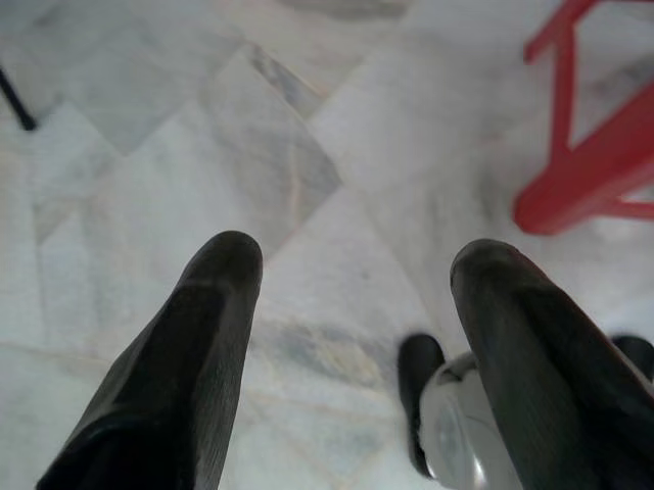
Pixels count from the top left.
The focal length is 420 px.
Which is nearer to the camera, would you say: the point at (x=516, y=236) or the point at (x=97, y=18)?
the point at (x=516, y=236)
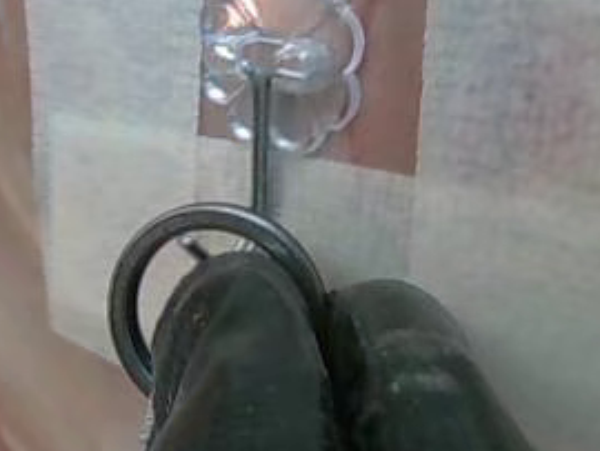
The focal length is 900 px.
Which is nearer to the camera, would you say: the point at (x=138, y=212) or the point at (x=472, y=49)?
the point at (x=472, y=49)
